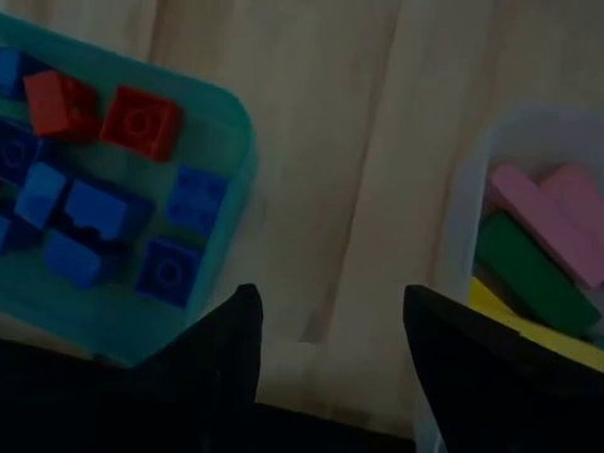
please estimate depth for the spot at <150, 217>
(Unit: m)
0.236 m
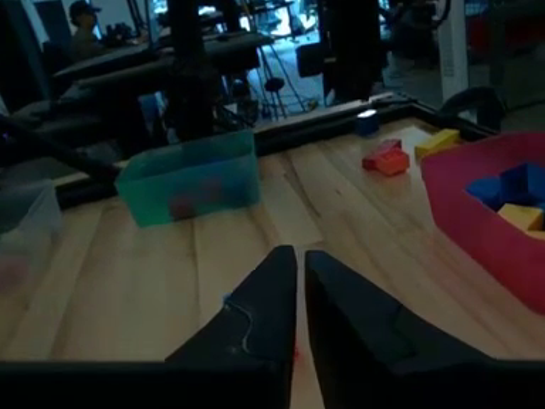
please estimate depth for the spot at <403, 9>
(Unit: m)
0.592 m
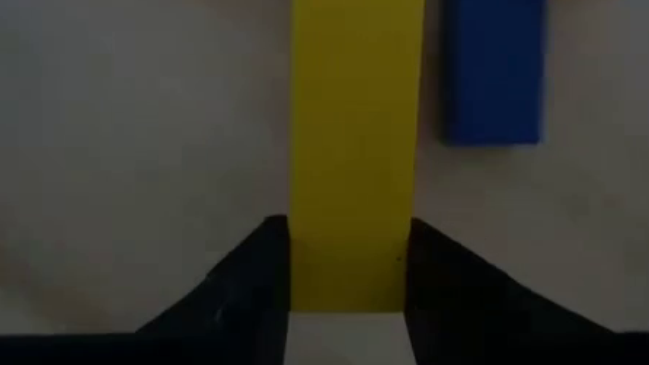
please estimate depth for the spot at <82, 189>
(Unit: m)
0.144 m
